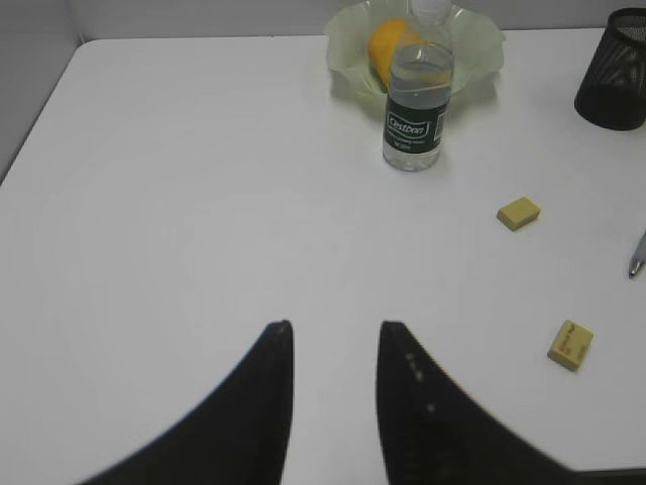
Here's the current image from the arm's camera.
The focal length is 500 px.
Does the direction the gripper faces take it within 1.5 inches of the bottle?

no

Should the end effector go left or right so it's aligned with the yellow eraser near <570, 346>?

Confirmed: right.

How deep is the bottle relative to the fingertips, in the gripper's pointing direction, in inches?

13.7 inches forward.

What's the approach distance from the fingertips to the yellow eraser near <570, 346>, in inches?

Close to 8.2 inches.

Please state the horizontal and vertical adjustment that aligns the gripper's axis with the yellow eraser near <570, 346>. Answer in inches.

The gripper should go 7.0 inches right and 5.5 inches down.

